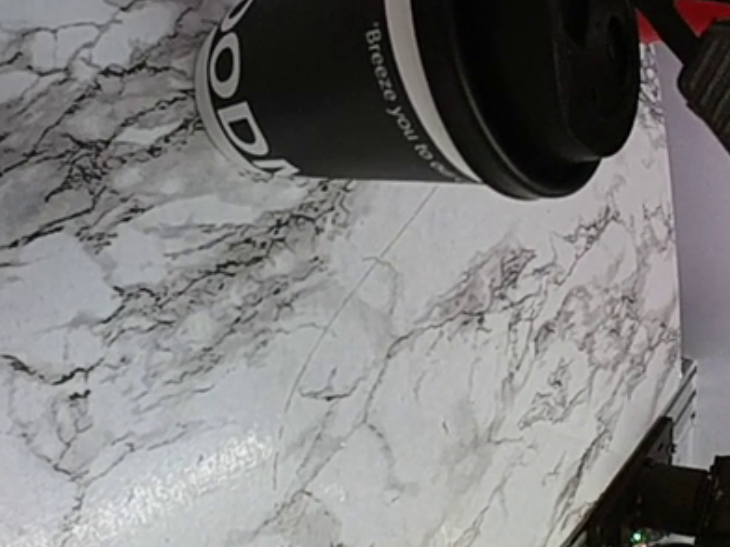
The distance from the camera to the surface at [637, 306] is 49 cm.
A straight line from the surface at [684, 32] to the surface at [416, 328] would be 17 cm long.
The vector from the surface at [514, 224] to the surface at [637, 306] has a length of 22 cm.
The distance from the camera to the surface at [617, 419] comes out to 47 cm.
